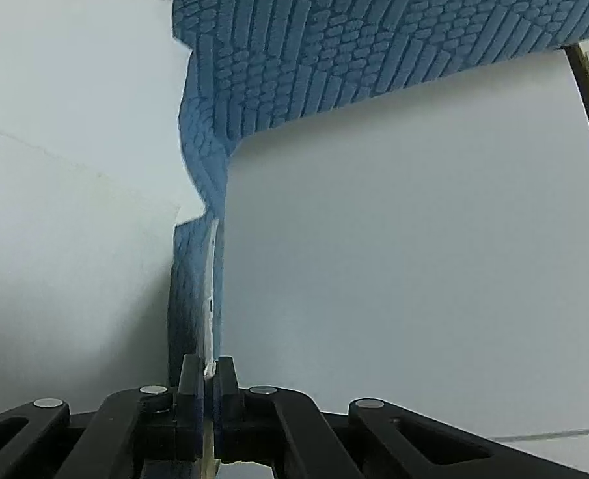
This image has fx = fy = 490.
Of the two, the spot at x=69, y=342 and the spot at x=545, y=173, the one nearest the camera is the spot at x=69, y=342.
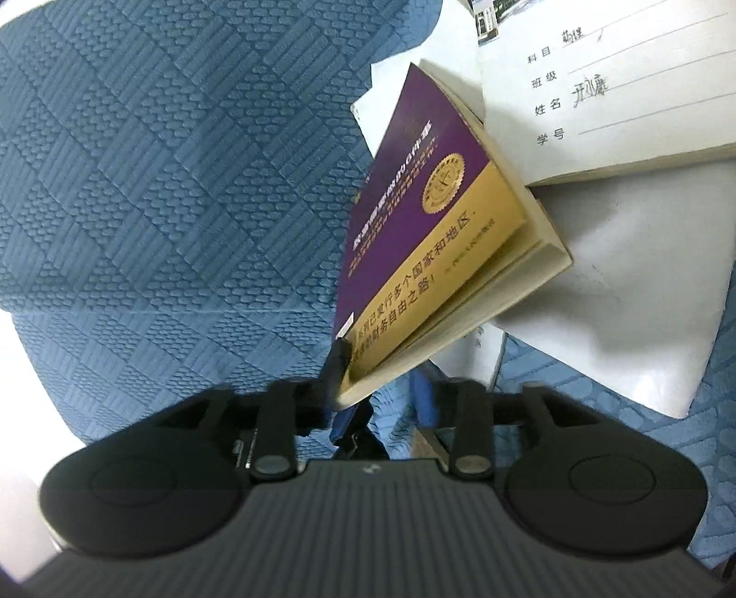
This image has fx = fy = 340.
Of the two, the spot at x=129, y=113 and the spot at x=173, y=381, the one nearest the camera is the spot at x=129, y=113.
